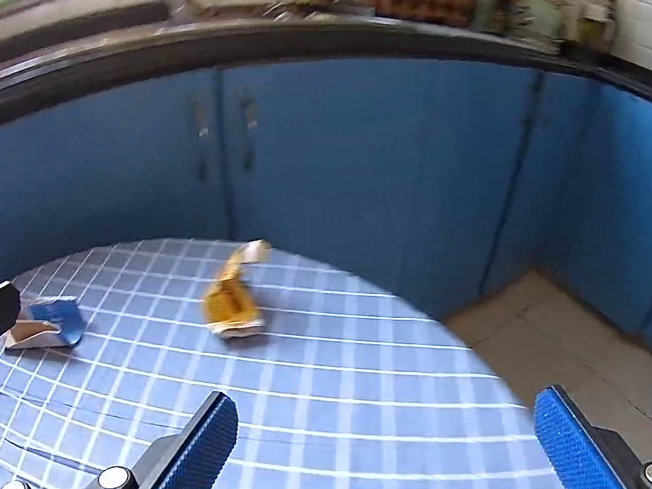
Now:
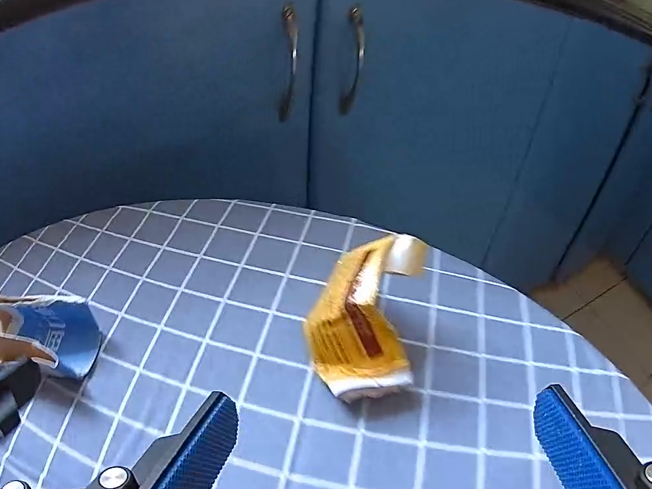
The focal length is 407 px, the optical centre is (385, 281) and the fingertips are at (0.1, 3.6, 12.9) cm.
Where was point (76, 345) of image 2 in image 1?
[71, 328]
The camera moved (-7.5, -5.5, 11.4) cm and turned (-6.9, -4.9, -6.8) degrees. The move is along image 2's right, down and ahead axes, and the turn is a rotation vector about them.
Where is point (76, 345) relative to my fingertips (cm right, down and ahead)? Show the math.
Same point in image 1: (71, 328)
Lens distortion: too large to triangulate
Depth by eye ≈ 15.9 cm
Right of the camera ≈ -15.5 cm
Down from the camera ≈ 3.2 cm
From the fingertips = (right, down, depth) - fingertips = (-15.5, 3.2, 15.9) - (0.1, 3.6, 12.9) = (-15.6, -0.4, 3.0) cm
Between the fingers? no
